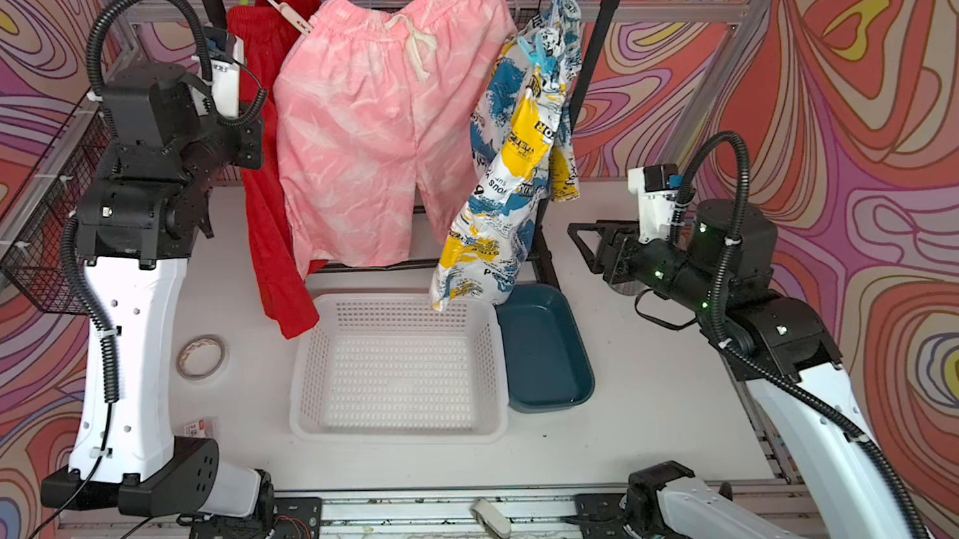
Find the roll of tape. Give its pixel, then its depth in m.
(204, 358), 0.924 m
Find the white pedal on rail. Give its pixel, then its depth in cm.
(481, 510), 74.5 cm
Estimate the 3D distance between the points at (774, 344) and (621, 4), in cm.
50.9
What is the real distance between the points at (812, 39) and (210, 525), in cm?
124.4
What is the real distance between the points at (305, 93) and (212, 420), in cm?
59.4
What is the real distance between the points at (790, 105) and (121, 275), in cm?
103.1
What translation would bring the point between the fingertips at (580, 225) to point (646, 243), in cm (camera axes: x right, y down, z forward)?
4.3, 2.1, -9.9
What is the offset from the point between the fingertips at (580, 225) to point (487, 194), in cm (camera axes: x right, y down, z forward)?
-13.5, -4.0, -4.2
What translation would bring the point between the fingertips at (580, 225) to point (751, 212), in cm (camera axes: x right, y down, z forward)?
9.8, -1.2, -19.5
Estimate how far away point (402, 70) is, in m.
0.705
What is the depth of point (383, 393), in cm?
88.0
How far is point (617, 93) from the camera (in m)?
1.080
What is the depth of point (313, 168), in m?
0.718
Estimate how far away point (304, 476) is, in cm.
86.6
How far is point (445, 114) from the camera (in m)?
0.813
